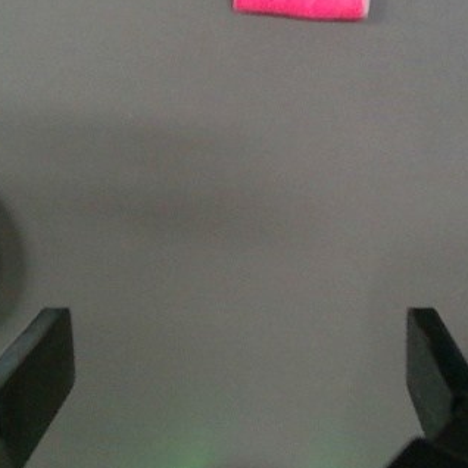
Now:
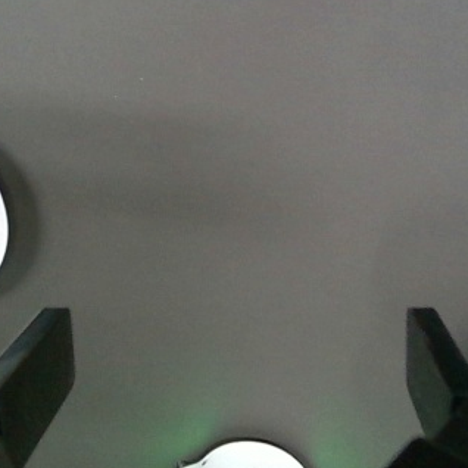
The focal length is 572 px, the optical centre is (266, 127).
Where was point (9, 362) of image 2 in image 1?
on the gripper
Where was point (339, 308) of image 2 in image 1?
[333, 348]
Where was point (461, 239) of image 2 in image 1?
[457, 277]
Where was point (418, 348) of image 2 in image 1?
on the gripper
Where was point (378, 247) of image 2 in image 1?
[373, 286]
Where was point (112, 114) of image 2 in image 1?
[100, 151]
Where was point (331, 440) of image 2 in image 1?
out of view
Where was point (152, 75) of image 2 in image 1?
[140, 113]
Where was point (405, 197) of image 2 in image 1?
[399, 235]
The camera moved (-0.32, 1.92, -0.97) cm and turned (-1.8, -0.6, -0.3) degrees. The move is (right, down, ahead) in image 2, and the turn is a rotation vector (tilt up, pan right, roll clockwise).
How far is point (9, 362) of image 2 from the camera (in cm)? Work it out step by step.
Same point in image 1: it moves with the camera, so can't triangulate
Depth by eye ≈ 12.4 cm
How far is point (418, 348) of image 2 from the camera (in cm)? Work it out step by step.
Same point in image 1: it moves with the camera, so can't triangulate
Depth by eye ≈ 13.5 cm
